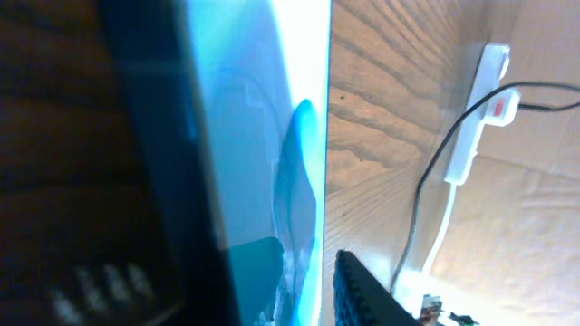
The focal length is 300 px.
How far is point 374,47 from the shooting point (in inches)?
5.06

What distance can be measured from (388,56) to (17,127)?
0.14 m

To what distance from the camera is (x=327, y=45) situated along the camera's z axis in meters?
0.10

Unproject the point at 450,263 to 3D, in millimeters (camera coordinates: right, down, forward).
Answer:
(485, 306, 895)

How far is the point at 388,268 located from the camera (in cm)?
30.3

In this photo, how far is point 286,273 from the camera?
109 mm

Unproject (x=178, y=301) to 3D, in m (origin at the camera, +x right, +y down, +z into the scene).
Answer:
(-0.029, 0.035, 0.075)

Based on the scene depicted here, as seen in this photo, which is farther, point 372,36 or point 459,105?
point 459,105

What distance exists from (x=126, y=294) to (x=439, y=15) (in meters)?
0.23

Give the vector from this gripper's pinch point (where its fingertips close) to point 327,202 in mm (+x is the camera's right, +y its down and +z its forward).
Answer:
(17, -16, 40)

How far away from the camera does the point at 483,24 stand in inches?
13.89

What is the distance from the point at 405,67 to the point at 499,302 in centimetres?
95.0

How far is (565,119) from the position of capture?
0.70 m

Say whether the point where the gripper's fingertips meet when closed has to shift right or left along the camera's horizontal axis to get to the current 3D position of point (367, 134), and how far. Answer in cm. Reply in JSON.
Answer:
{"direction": "right", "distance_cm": 3.9}

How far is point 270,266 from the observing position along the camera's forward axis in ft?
0.33

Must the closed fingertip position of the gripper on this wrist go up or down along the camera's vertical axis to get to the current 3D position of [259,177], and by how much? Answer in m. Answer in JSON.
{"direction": "up", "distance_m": 0.030}

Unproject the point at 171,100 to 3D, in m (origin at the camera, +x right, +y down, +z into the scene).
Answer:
(-0.024, -0.013, 0.059)

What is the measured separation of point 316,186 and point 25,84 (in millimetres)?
91

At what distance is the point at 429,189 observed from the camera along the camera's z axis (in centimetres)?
37.1

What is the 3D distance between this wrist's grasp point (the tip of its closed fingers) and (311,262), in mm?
32

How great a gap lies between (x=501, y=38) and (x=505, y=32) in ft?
0.11

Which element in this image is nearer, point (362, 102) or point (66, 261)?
point (66, 261)

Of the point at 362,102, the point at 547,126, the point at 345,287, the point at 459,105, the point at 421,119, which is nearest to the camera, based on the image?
the point at 345,287

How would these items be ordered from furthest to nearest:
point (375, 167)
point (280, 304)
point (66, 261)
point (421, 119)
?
point (421, 119), point (375, 167), point (280, 304), point (66, 261)

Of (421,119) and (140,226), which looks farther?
(421,119)

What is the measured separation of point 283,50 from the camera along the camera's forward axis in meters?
0.08

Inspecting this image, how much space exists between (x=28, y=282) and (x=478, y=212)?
0.98 meters
